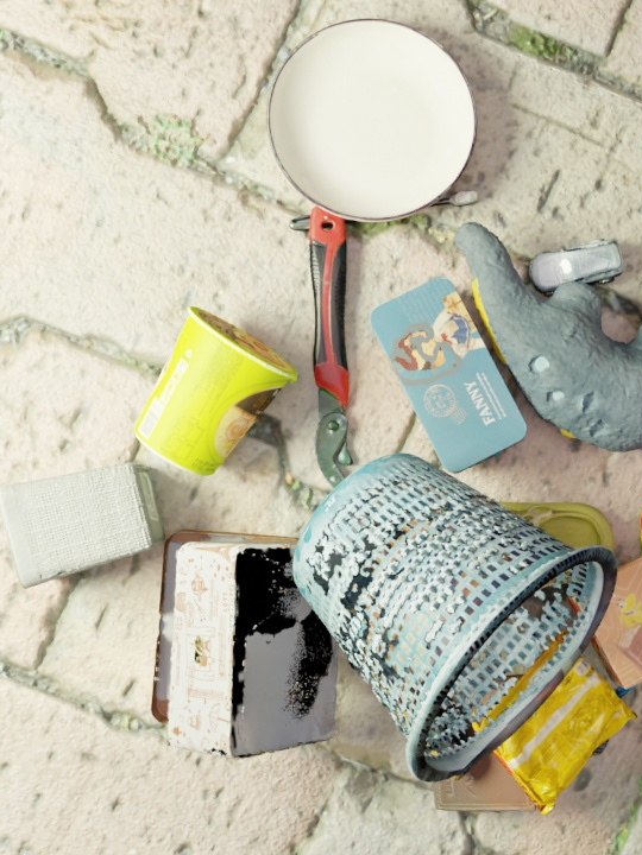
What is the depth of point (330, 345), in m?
1.007
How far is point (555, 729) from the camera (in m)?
0.940
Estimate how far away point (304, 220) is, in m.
1.019
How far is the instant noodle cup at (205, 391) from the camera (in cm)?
96.9
